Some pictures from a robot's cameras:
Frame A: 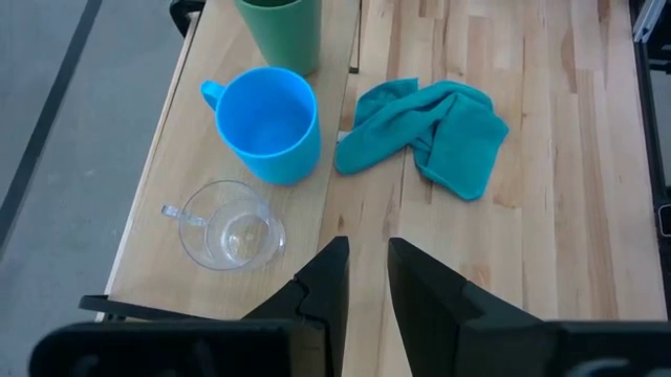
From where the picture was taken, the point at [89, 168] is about 1456 millimeters away.
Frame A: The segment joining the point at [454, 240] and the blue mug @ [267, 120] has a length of 329 millimeters.
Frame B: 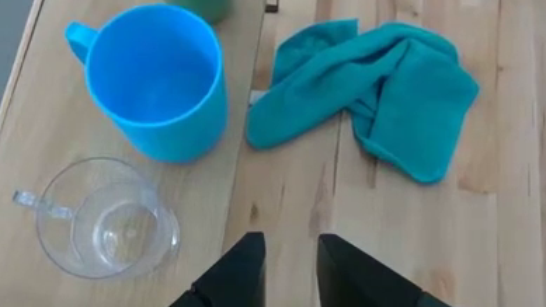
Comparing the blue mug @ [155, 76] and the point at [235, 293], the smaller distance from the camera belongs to the point at [235, 293].
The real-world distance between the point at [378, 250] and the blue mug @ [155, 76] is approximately 311 millimeters.
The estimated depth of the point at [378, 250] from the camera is 507 millimeters.
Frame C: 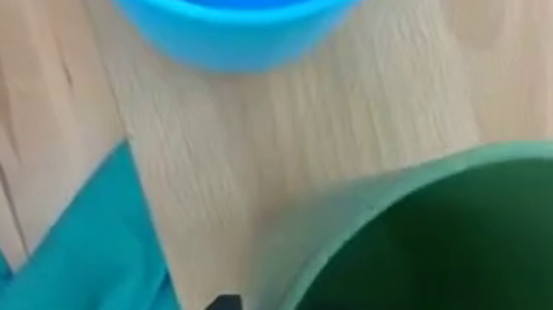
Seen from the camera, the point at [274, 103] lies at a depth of 218 millimeters.
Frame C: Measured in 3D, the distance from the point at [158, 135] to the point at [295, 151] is 47 millimeters.
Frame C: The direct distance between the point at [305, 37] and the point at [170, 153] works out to 88 millimeters.
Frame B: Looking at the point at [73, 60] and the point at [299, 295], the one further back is the point at [299, 295].
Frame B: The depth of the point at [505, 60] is 563 millimeters.
